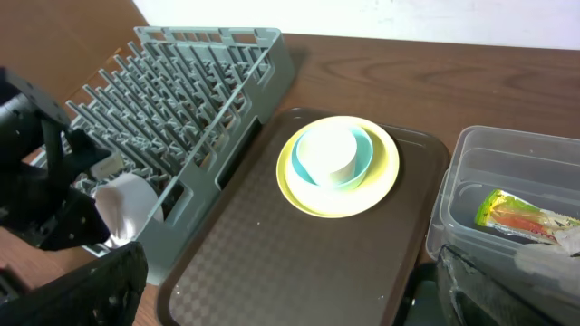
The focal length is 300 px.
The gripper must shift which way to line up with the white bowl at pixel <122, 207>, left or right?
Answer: Left
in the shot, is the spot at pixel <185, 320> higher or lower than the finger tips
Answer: Lower
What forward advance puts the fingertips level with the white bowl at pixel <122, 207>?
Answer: 0.267 metres
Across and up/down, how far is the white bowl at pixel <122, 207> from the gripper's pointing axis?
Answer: Left by 0.229 metres, down by 0.154 metres
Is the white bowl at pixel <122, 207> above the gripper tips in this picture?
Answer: Yes
